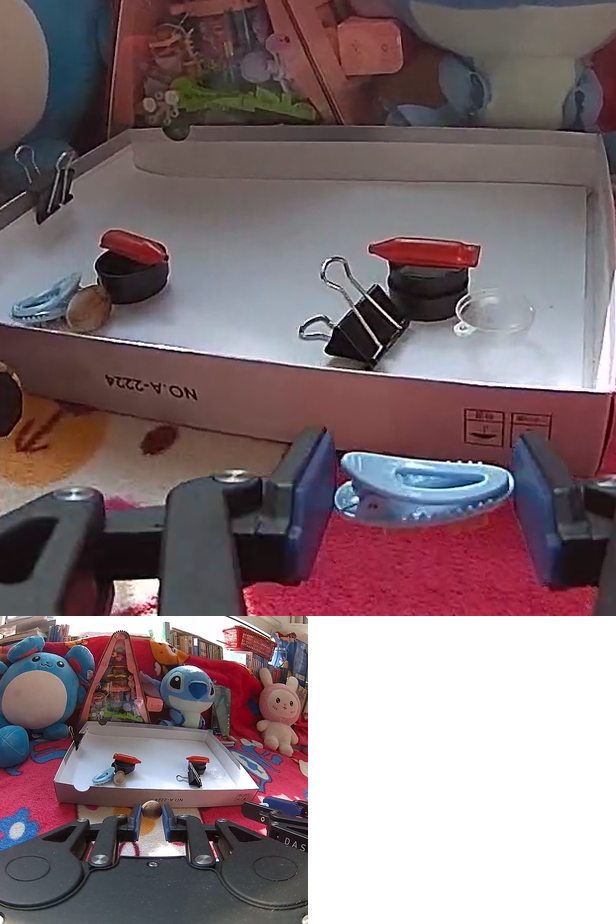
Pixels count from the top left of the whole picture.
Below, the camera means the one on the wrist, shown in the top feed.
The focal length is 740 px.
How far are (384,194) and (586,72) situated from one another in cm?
14.3

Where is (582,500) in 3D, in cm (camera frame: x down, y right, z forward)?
(2.6, 3.6, 9.1)

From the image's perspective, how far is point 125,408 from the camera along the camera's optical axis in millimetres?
265

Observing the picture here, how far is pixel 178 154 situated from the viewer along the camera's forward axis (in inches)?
18.31

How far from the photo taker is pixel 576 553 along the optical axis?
8.5 centimetres

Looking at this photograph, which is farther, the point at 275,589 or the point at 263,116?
the point at 263,116

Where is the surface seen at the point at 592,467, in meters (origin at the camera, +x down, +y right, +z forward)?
(0.050, 0.086, 0.210)

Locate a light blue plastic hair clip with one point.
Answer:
[424, 486]

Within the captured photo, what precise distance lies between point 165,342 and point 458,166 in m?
0.197

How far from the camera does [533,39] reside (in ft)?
1.223

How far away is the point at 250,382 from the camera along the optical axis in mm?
236

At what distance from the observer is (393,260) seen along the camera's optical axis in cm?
30.3

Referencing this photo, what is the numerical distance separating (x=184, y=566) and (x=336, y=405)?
155mm

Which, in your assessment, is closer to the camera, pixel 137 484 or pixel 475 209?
pixel 137 484

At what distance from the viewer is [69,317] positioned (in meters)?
0.312

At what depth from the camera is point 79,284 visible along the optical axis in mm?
355

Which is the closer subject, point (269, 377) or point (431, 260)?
point (269, 377)

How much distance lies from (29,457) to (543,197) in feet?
0.935
